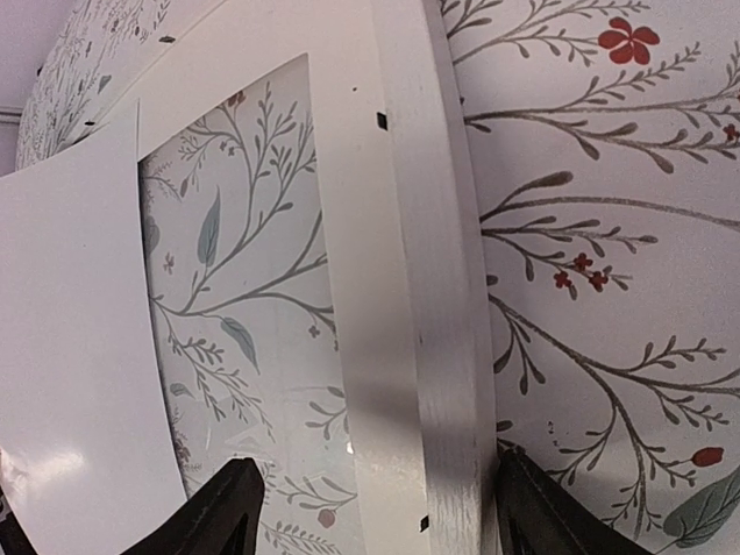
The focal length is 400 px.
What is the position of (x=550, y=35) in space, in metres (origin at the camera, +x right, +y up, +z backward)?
(0.046, 0.061, -0.080)

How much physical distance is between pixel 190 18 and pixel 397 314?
18.5 cm

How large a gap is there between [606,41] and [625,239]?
0.161 ft

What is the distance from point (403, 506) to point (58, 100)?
50.0 centimetres

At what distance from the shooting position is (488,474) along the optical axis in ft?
0.302

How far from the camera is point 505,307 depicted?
0.308 feet

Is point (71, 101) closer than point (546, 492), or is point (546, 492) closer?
point (546, 492)

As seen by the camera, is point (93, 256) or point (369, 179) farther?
point (93, 256)

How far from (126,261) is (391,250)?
0.165m

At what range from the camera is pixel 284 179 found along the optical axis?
0.425ft

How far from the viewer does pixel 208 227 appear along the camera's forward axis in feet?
0.507

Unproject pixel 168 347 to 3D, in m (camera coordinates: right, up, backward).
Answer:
(-0.103, -0.036, -0.182)

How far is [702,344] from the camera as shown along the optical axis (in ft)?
0.222

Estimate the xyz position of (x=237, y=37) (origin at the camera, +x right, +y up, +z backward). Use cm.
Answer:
(-5.6, 10.1, -14.0)

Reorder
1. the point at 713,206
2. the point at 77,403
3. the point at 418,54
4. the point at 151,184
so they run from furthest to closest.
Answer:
the point at 77,403 → the point at 151,184 → the point at 418,54 → the point at 713,206

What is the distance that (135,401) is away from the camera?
19.7 centimetres

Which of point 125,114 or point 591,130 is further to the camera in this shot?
point 125,114

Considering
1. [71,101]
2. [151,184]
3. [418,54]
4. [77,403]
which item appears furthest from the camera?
[71,101]

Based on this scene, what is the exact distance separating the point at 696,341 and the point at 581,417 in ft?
0.111

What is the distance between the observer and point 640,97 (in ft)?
0.233

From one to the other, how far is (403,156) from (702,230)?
0.250ft

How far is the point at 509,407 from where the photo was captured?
0.094m

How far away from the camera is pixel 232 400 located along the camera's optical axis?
15.5cm
